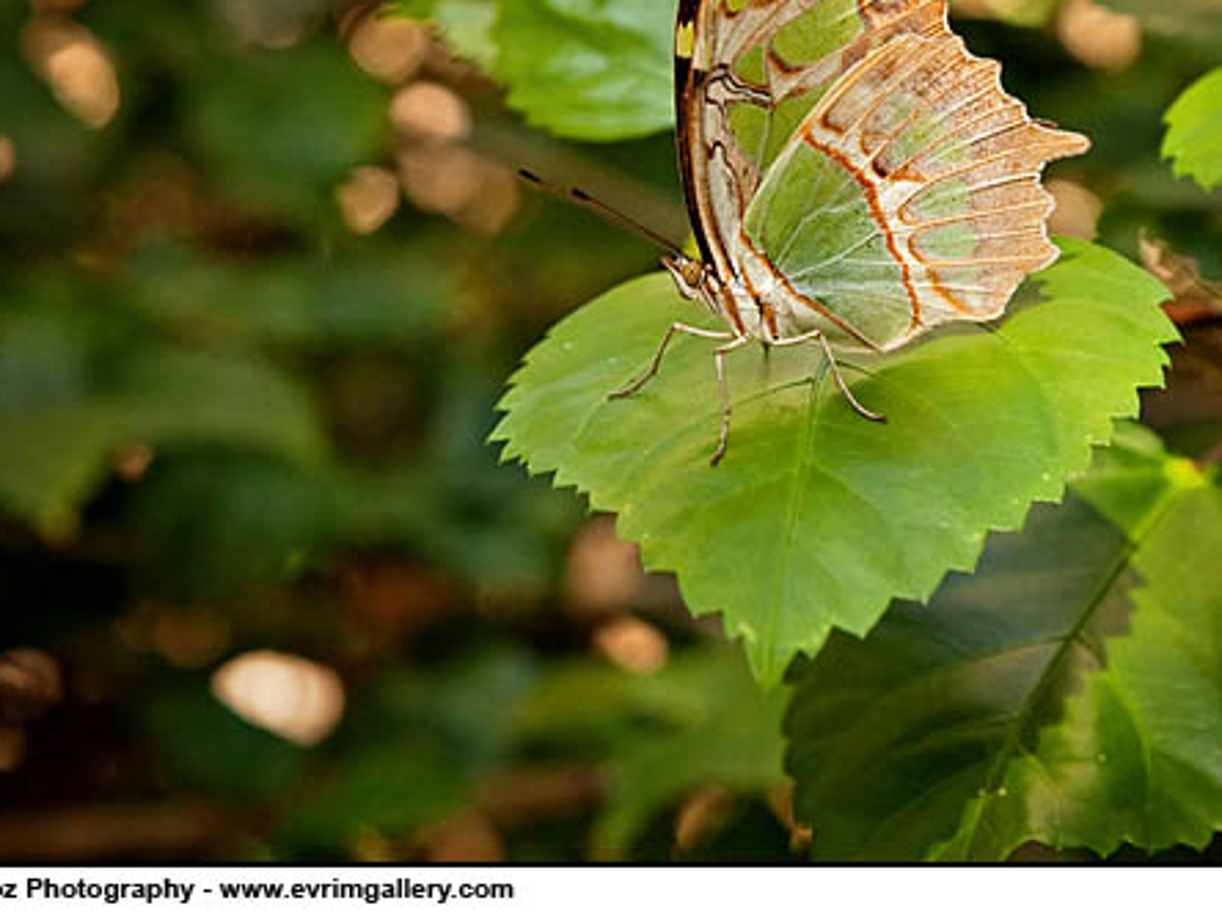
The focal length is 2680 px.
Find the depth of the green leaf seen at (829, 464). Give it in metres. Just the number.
0.235
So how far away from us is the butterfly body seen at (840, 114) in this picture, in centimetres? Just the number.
25.4
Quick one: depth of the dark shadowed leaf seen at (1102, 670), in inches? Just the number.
10.4
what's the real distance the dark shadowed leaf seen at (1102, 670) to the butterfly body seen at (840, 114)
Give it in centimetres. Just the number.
6.1
